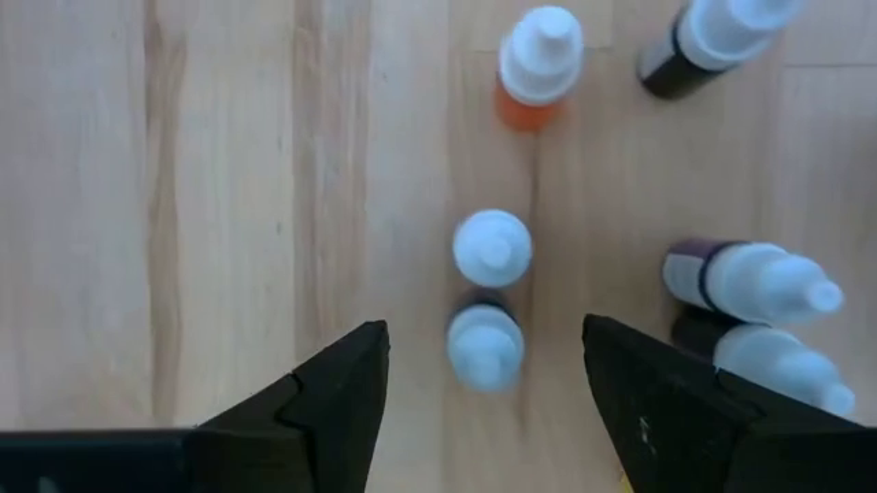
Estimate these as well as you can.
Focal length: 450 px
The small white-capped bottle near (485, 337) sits 1.8 centimeters from the gripper's fingertips.
